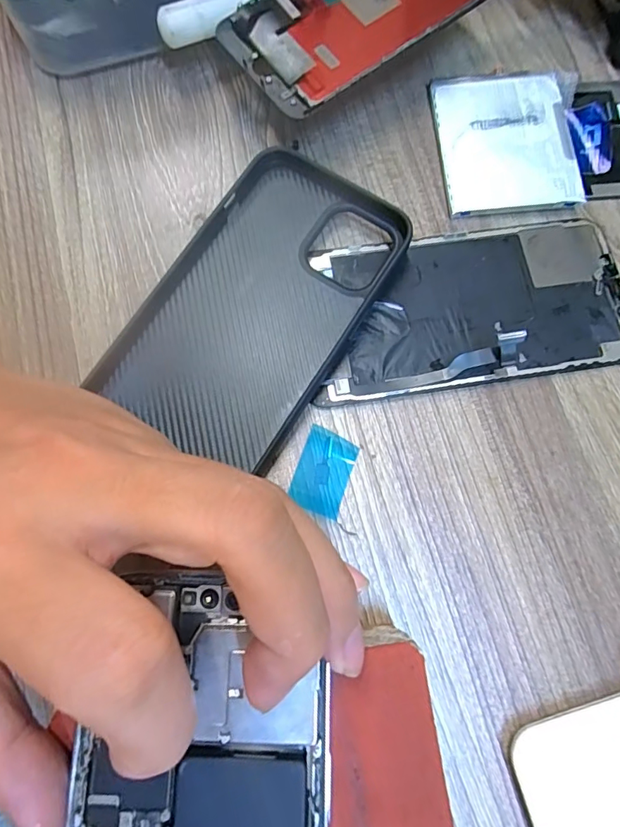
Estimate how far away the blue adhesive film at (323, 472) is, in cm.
19.9
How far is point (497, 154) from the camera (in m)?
0.232
